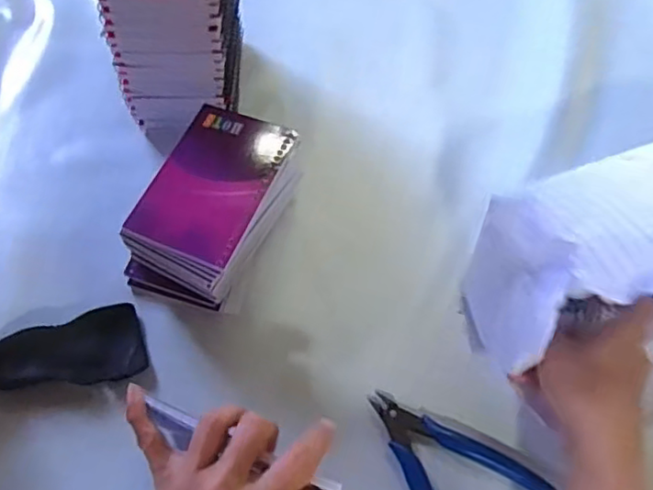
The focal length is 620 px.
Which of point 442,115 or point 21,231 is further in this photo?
point 442,115

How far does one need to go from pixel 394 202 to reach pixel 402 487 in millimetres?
228

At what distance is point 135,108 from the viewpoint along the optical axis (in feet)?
1.743

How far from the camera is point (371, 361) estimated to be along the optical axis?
1.509ft

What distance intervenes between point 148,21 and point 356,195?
0.219 metres

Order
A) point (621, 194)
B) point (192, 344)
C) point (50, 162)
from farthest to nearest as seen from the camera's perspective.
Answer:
point (50, 162), point (192, 344), point (621, 194)

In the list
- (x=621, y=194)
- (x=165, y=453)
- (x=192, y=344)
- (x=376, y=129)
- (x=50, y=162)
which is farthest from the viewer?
(x=376, y=129)

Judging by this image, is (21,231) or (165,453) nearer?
(165,453)

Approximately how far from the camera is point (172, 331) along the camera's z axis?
45.4 cm

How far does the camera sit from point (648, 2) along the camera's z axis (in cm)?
67.3

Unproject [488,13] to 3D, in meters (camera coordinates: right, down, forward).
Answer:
(0.148, -0.223, 0.659)

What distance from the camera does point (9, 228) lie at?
0.481m

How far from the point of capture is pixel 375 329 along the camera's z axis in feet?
1.554

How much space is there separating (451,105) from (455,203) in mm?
109

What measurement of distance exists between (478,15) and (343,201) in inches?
10.19

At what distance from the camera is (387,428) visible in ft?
1.428

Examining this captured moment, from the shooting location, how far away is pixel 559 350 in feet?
1.395

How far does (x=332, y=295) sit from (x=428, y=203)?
0.379 ft

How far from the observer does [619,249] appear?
389 mm

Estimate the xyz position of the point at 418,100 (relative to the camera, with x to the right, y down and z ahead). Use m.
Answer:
(0.077, -0.130, 0.600)

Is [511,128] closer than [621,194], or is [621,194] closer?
[621,194]

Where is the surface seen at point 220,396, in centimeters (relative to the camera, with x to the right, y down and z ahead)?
(-7.7, 11.1, 43.5)

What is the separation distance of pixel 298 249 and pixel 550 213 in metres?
0.183
